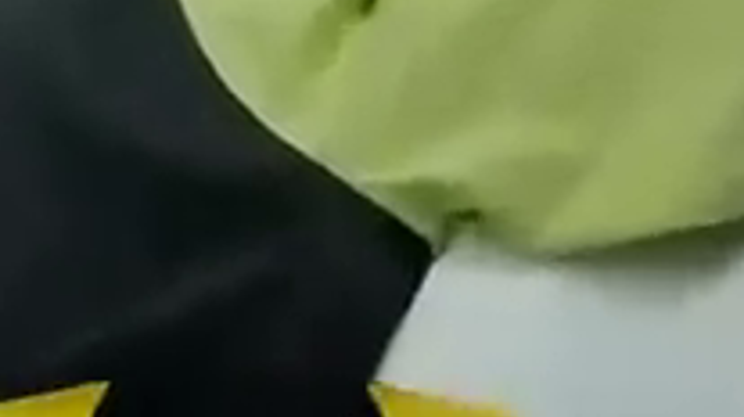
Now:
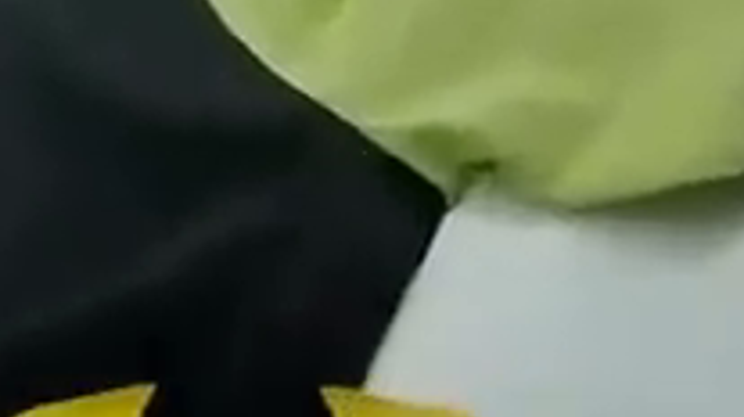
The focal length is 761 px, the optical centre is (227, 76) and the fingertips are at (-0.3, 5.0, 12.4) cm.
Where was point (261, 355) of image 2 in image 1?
[253, 396]
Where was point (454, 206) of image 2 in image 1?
[440, 256]
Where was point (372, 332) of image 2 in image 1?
[363, 372]
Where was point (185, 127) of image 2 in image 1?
[186, 179]
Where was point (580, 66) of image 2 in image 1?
[566, 117]
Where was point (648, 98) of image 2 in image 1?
[630, 149]
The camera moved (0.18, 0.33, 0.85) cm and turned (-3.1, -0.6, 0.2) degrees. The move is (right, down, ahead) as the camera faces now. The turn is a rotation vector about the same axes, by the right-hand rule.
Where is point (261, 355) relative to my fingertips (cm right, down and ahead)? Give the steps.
Match in image 1: (253, 396)
Lens distortion: too large to triangulate
Depth by eye ≈ 13.2 cm
Right of the camera ≈ 0.6 cm
Down from the camera ≈ 5.1 cm
From the fingertips = (right, down, depth) - fingertips = (0.6, 5.1, 13.2) - (-0.3, 5.0, 12.4) = (0.9, 0.1, 0.8) cm
Between the fingers? maybe
